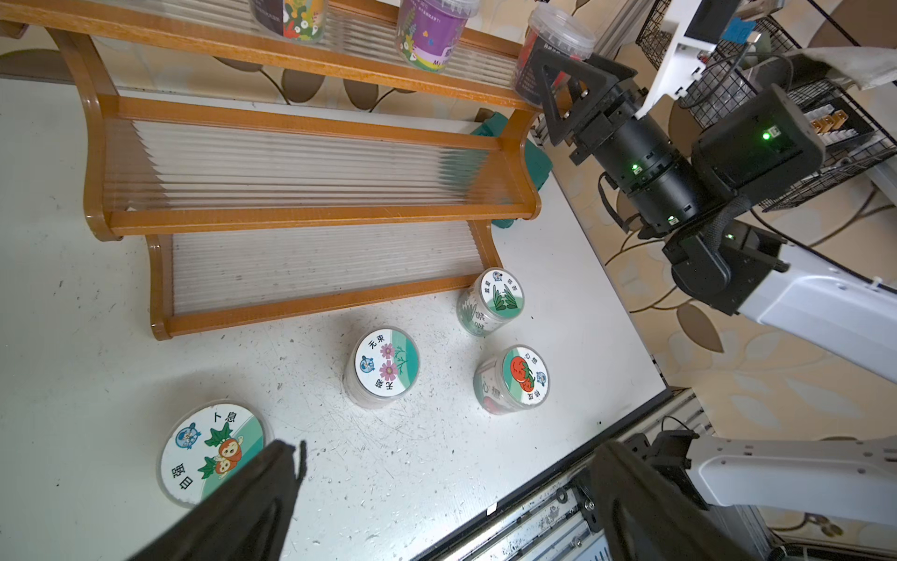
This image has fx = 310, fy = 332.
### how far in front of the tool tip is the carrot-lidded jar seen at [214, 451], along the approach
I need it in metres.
0.123 metres more.

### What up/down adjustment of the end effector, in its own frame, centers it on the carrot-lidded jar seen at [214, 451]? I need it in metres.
Go 0.166 metres down.

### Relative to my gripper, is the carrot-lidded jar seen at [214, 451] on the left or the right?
Confirmed: left.

